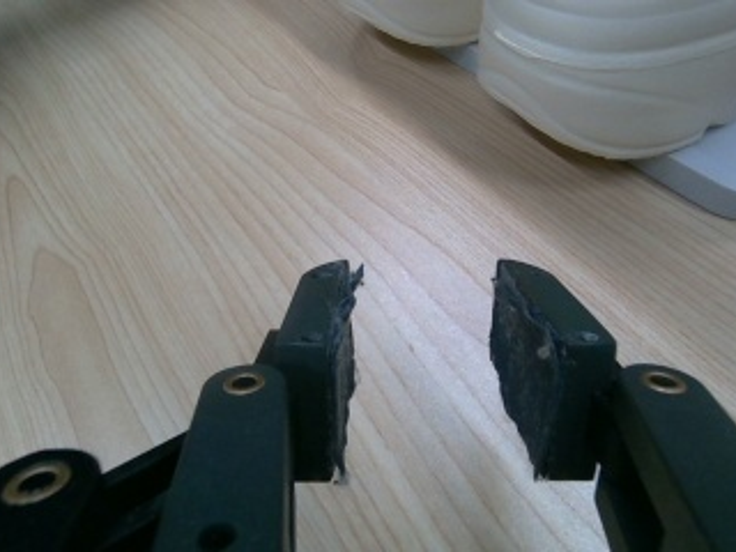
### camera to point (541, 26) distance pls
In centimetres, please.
14.3 centimetres.

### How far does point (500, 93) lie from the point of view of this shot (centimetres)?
17.1 centimetres.

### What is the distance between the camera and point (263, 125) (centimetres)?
23.4 centimetres.

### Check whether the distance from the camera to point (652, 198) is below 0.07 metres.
Nope.

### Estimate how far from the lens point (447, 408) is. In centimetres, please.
14.8 centimetres.

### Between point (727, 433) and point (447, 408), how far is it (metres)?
0.094 metres.

